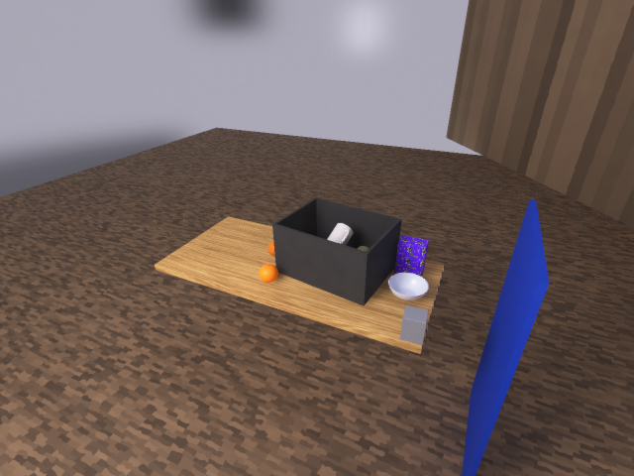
I'd like to know the distance between the box @ (411, 255) and the bowl @ (408, 286). Measure in meters. Reply in plain English.
Answer: The actual distance between the box @ (411, 255) and the bowl @ (408, 286) is close to 0.12 m.
depth check: the surface at (435, 447) beyond the surface at (257, 383)?
Answer: No.
Tell me how far into the scene the bowl @ (408, 286) sits, measured from the camera. Measure in meters. Reply in plain English.
Answer: Along the camera's viewing axis, the bowl @ (408, 286) is 1.35 m out.
How far off is the surface at (308, 226) from whoever took this picture? Measure in meters. Reply in plain English.
Answer: Seen from the camera, the surface at (308, 226) lies at a depth of 1.56 m.
Quick one: depth of the box @ (411, 255)? Measure in meters. Reply in plain English.
Answer: Looking through the camera, the box @ (411, 255) is about 1.36 m away.
Estimate, in the real 3D scene, the distance from the surface at (131, 447) to the surface at (370, 214). Measure in meters. Reply in plain English.
Answer: The distance separating the surface at (131, 447) and the surface at (370, 214) is roughly 1.43 m.
So how far away from us is the surface at (131, 447) in this picture? Measure in meters. Reply in plain English.
Answer: The camera's distance to the surface at (131, 447) comes out to 1.54 m.
Estimate the distance between the camera and the surface at (289, 284). Measure in meters. Reply in plain English.
Answer: From where the picture was taken, the surface at (289, 284) is about 1.39 m away.
